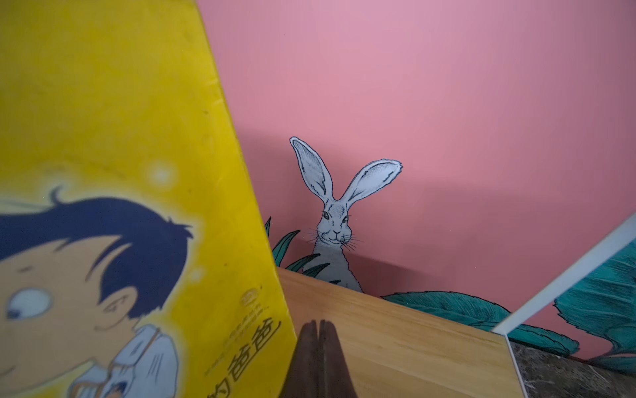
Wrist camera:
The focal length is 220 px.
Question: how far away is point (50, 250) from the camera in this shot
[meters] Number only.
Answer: 0.051

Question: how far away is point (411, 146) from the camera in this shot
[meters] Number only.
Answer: 0.297

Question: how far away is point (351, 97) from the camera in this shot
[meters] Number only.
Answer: 0.285

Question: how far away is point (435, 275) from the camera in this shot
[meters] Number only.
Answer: 0.403

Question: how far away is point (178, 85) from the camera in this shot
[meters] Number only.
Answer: 0.066

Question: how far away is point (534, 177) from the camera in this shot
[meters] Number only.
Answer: 0.275

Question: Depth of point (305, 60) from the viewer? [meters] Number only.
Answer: 0.276

